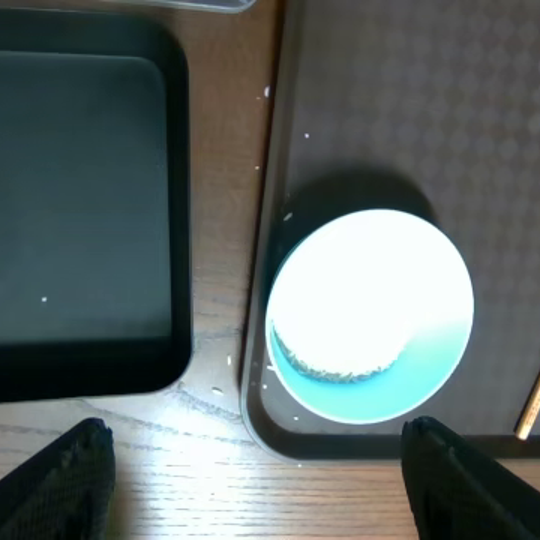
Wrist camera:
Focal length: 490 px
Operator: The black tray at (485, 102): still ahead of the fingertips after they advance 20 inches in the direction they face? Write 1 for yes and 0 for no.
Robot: 0
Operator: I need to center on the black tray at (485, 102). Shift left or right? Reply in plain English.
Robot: It's right for the black tray at (485, 102).
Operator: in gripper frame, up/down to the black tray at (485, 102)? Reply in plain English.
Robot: Shift 1.3 inches up to line up.
